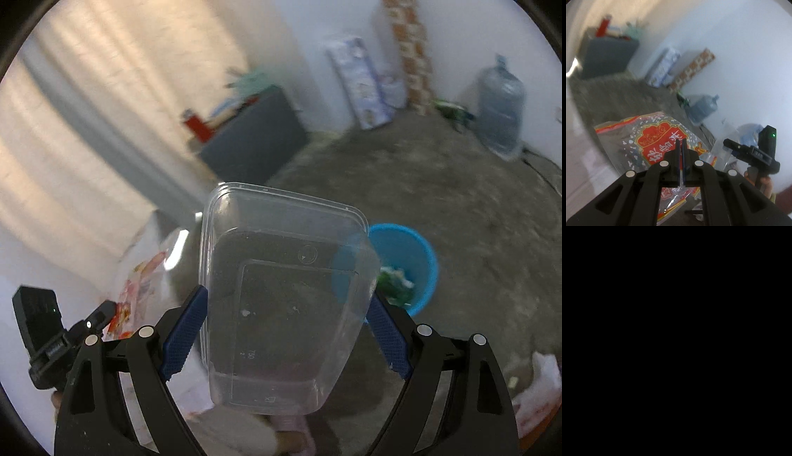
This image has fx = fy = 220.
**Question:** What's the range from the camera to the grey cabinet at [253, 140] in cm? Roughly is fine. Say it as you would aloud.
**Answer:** ninety-seven centimetres

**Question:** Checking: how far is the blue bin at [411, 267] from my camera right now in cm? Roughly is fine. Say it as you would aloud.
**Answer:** fifty centimetres

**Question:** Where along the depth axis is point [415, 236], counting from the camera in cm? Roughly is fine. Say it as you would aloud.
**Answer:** forty-four centimetres

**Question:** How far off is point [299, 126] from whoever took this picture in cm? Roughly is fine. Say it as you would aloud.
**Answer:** one hundred six centimetres

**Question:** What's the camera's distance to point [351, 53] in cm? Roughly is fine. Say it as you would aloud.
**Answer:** seventy-one centimetres

